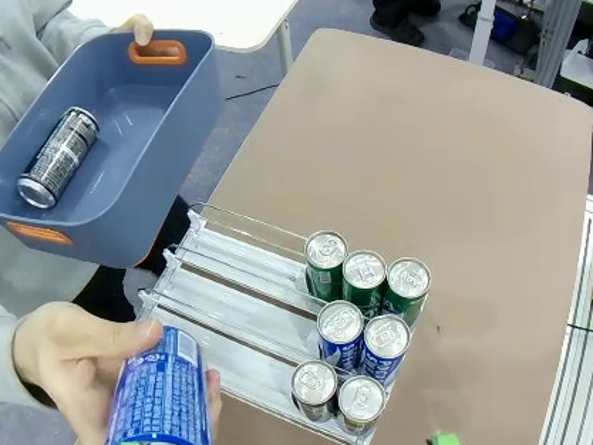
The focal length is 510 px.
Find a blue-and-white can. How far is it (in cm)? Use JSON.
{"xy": [388, 334], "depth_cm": 55.6}
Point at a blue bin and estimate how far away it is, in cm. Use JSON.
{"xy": [148, 167], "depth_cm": 47.9}
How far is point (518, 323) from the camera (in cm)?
69.7
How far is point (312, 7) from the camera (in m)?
2.466
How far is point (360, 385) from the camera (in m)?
0.550
